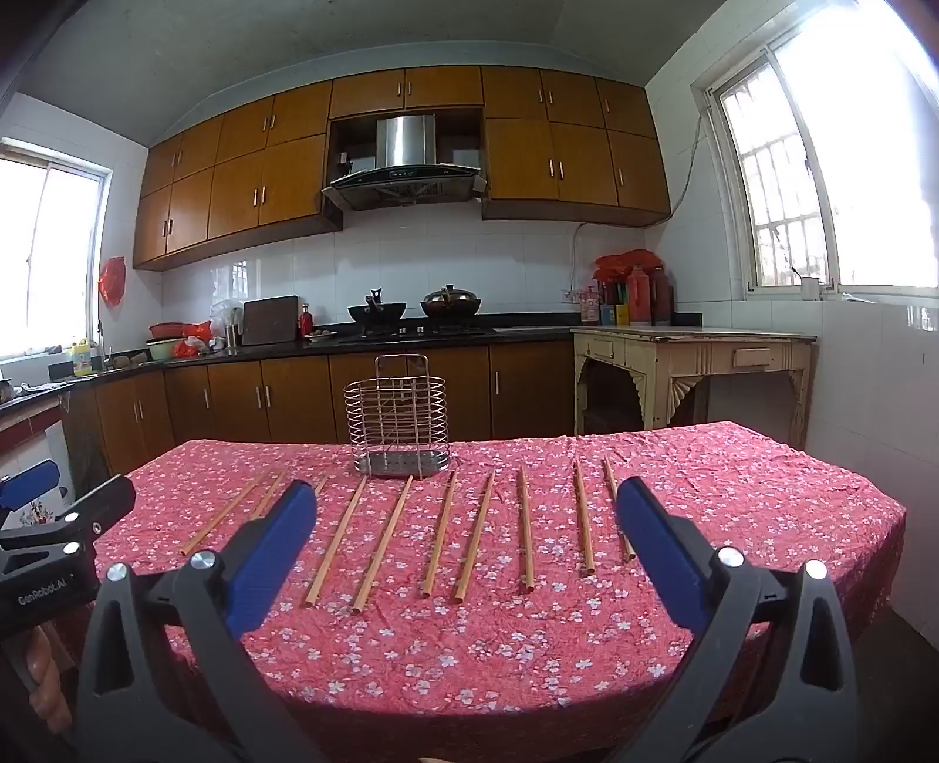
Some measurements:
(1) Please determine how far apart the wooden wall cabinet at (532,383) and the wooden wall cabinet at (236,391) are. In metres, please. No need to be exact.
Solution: 1.53 metres
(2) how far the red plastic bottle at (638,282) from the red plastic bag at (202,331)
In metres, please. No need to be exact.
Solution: 2.79 metres
